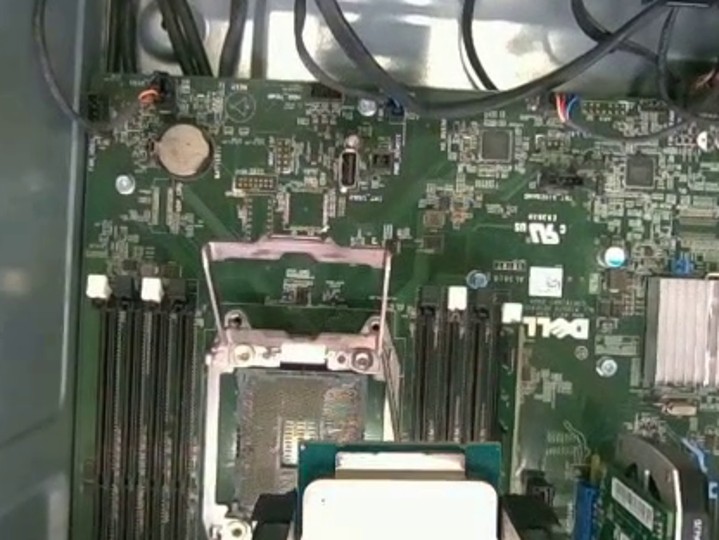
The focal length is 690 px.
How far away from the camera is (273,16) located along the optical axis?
0.944ft

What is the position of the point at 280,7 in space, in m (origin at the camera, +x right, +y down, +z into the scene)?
(-0.033, -0.111, 0.288)

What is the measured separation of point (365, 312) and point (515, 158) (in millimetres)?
87

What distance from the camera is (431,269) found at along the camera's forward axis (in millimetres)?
275

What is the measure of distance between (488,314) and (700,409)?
0.100 metres

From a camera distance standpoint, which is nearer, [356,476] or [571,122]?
[356,476]

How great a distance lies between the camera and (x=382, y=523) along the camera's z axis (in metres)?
0.141

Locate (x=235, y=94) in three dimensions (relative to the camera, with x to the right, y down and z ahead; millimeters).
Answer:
(-50, -71, 274)

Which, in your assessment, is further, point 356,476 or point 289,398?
point 289,398

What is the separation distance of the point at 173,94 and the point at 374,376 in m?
0.139

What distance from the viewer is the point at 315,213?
0.275 meters

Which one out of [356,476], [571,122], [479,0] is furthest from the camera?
[479,0]

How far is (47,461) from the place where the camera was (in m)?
0.260

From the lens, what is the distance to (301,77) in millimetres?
287

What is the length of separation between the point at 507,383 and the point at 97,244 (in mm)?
170

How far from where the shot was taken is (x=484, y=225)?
27.5 centimetres

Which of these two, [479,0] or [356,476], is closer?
[356,476]

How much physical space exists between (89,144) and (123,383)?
3.83 inches

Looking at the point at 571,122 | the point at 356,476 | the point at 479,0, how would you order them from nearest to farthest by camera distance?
the point at 356,476 < the point at 571,122 < the point at 479,0

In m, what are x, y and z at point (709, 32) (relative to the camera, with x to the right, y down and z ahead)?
(0.146, -0.099, 0.281)

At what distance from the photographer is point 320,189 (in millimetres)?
275

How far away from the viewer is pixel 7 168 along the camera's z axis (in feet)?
0.721
